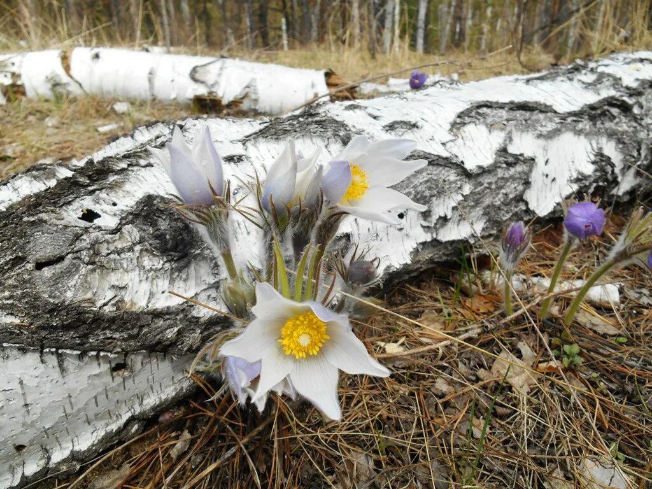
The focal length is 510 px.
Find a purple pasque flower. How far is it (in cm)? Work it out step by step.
Location: (193, 167)
Endpoints: (174, 128), (213, 202)
Apparent size = sqrt((213 - 174)**2 + (202 - 128)**2) = 84 px
True size ~ 3.6 cm
Depth = focal length * true size / apparent size = 510 * 3.6 / 84 = 21.9 cm
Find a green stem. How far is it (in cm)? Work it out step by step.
Location: (556, 276)
Endpoints: (541, 318), (570, 237)
Apparent size = sqrt((570 - 541)**2 + (318 - 237)**2) = 86 px
True size ~ 5.1 cm
Depth = focal length * true size / apparent size = 510 * 5.1 / 86 = 30.2 cm
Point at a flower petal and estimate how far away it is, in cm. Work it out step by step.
Location: (381, 205)
Endpoints: (339, 207), (427, 207)
Apparent size = 427 - 339 = 88 px
True size ~ 4.1 cm
Depth = focal length * true size / apparent size = 510 * 4.1 / 88 = 23.8 cm
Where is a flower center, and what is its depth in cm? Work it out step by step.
Location: (303, 335)
Endpoints: (283, 347), (324, 322)
Apparent size = sqrt((324 - 283)**2 + (347 - 322)**2) = 48 px
True size ~ 2.0 cm
Depth = focal length * true size / apparent size = 510 * 2.0 / 48 = 21.2 cm
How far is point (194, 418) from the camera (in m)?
0.28
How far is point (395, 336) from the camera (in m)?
0.32
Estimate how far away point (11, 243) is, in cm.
21.8
